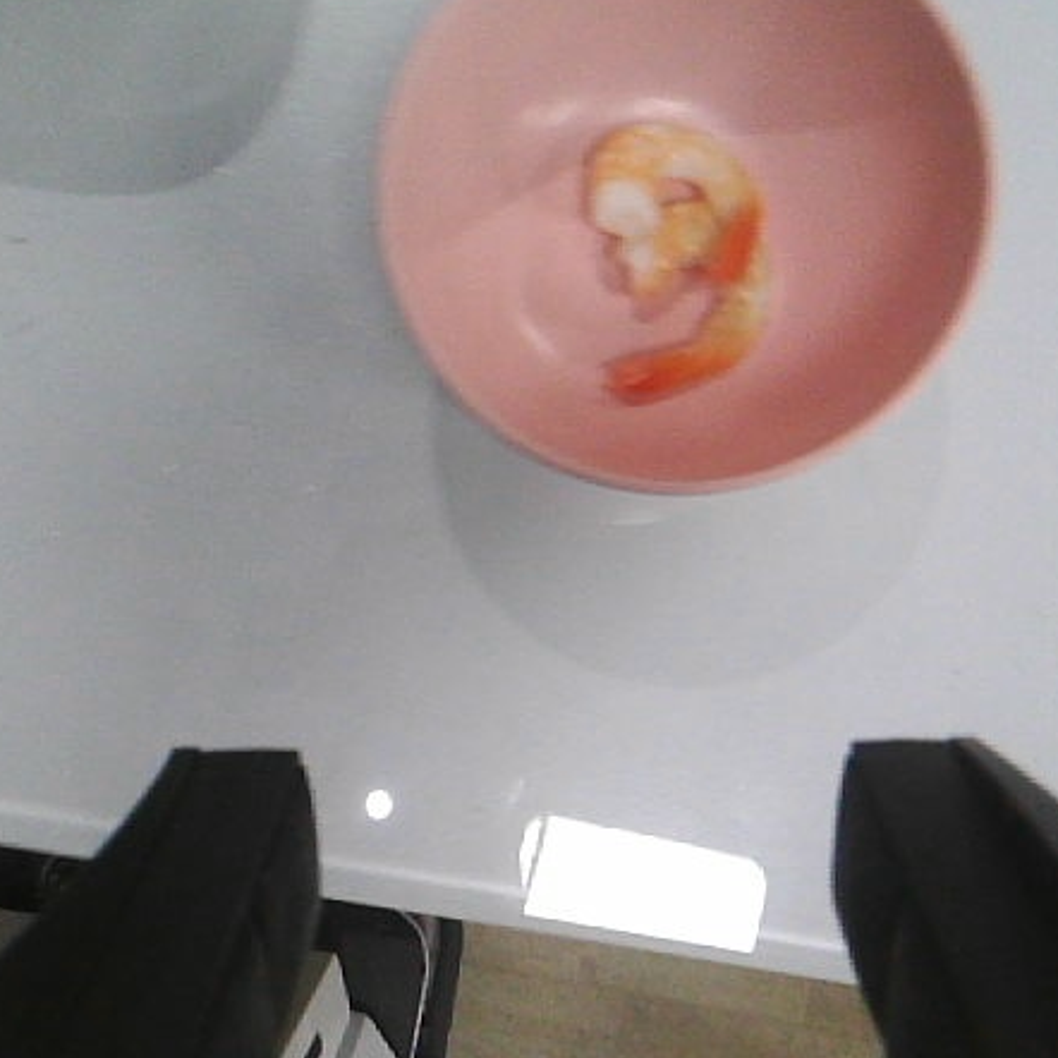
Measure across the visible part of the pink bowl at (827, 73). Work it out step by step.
Real span ~ 13.2 cm
Opposite edges: (381, 228), (982, 228)
Apparent span = 982 - 381 = 601 px
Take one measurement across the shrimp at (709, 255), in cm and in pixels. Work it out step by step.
Real span ~ 3.6 cm
Opposite edges: (621, 265), (762, 250)
Apparent span = sqrt((762 - 621)**2 + (265 - 250)**2) = 142 px
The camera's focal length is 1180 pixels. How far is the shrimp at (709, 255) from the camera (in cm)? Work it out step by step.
Depth = focal length * real span / apparent span = 1180 * 3.6 / 142 = 29.9 cm
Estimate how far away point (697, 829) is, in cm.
30.6
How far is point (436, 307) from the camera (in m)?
0.268
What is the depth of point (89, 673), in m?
0.298
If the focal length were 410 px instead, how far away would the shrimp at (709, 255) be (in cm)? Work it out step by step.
Depth = focal length * real span / apparent span = 410 * 3.6 / 142 = 10.4 cm
